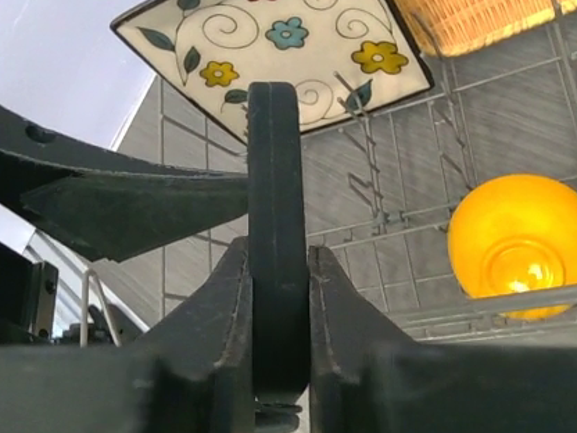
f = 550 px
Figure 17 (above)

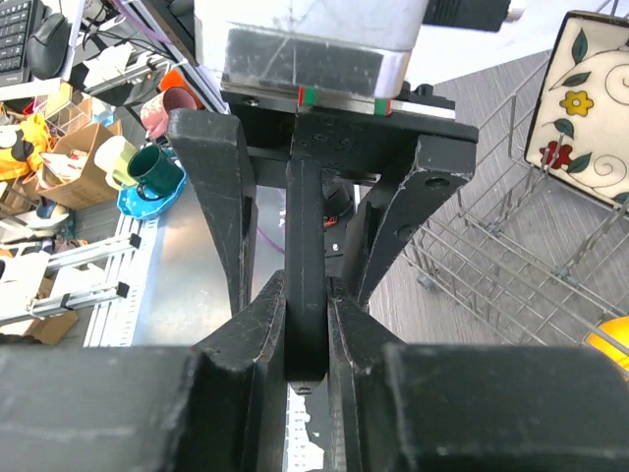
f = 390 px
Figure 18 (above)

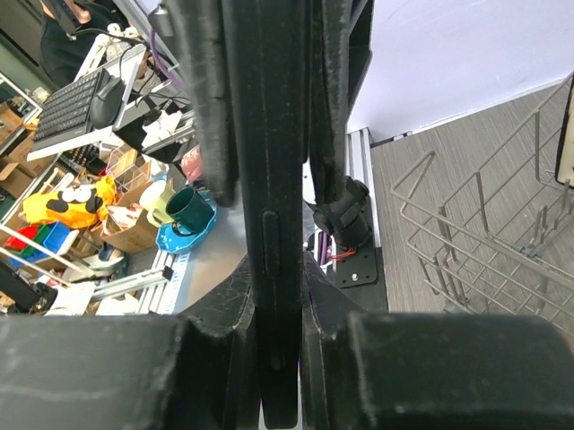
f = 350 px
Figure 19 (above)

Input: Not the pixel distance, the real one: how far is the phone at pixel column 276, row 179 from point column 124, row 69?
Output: Straight line: 693 mm.
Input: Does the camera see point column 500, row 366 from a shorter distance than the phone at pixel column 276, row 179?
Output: Yes.
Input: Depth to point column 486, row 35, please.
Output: Point column 486, row 35 sits about 645 mm away.
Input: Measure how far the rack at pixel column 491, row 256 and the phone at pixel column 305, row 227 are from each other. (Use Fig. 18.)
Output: roughly 491 mm
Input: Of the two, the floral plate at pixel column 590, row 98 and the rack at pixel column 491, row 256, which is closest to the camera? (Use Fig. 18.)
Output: The floral plate is nearer the lens.
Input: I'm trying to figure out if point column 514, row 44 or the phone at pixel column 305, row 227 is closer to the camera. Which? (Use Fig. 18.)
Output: The phone at pixel column 305, row 227 is closest.
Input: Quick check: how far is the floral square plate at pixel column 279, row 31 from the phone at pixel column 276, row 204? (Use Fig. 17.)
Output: Around 360 mm.
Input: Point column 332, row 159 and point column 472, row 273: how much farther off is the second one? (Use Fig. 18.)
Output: Close to 395 mm.
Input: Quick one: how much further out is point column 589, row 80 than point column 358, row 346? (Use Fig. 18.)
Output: Around 336 mm, I think.
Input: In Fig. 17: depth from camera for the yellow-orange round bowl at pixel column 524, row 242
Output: Roughly 363 mm.
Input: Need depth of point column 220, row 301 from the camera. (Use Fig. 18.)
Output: Roughly 689 mm.
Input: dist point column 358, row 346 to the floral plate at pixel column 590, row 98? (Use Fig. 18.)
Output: Approximately 489 mm.
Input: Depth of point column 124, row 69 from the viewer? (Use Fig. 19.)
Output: I'd say 637 mm.
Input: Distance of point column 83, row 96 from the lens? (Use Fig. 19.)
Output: Approximately 678 mm.
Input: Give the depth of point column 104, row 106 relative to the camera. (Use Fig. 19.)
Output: It's roughly 604 mm from the lens.
